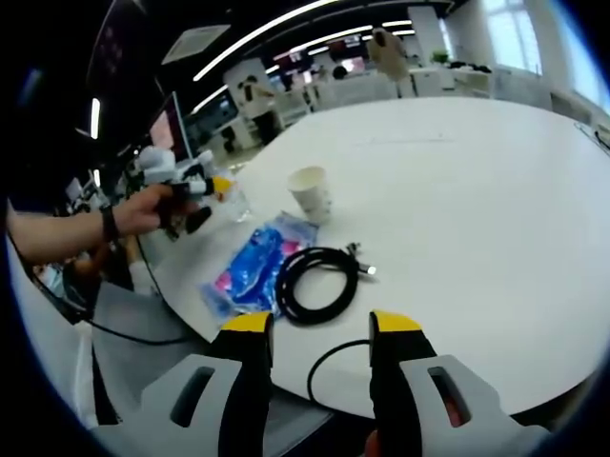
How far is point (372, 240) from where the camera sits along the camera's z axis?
10.92 inches

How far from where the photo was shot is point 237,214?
0.426 meters

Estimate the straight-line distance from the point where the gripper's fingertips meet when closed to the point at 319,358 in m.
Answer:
0.104

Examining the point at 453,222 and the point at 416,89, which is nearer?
the point at 453,222

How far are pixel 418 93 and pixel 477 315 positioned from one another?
122.77 inches

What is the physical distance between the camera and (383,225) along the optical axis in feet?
0.950

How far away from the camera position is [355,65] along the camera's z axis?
2499mm

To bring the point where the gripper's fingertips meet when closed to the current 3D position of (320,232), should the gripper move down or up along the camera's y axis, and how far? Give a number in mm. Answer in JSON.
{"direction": "up", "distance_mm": 40}

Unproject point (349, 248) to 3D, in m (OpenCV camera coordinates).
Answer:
(0.046, 0.034, 0.262)

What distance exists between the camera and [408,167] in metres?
0.375

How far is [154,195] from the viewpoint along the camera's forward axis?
25.8 centimetres

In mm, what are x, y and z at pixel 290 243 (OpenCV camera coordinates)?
(-37, 31, 309)

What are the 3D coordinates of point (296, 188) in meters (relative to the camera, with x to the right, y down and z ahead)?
(-0.027, -0.052, 0.303)

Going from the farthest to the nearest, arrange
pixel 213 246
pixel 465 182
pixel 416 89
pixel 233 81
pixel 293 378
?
1. pixel 233 81
2. pixel 416 89
3. pixel 213 246
4. pixel 465 182
5. pixel 293 378

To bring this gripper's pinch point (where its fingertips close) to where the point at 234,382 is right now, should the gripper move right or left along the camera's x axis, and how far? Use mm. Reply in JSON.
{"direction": "left", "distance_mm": 37}

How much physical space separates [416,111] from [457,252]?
661 millimetres

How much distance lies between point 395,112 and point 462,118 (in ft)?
0.920

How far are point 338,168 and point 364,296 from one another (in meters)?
0.321

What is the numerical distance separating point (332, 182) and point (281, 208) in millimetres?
121

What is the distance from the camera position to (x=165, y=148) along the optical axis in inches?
21.83

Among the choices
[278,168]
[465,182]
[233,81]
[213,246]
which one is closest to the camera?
[465,182]

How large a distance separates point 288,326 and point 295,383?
0.074 m

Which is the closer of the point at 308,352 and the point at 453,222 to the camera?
the point at 308,352

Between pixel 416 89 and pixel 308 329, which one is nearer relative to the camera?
pixel 308 329

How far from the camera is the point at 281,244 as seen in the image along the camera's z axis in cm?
30.9

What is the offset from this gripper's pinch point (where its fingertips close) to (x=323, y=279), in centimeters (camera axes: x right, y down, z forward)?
(0.1, 1.8, 13.1)

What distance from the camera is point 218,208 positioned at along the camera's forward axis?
0.545 metres
